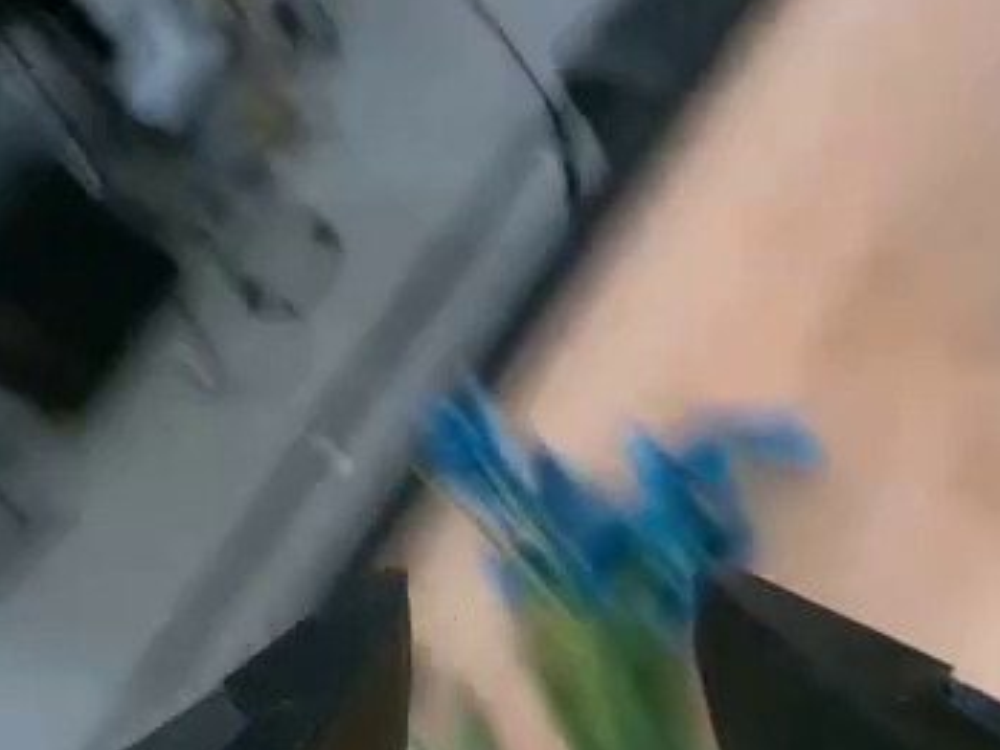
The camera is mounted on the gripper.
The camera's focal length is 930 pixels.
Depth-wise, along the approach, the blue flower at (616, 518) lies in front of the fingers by 18.8 centimeters.
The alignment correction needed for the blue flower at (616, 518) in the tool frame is 4.0 centimeters right and 6.9 centimeters down.
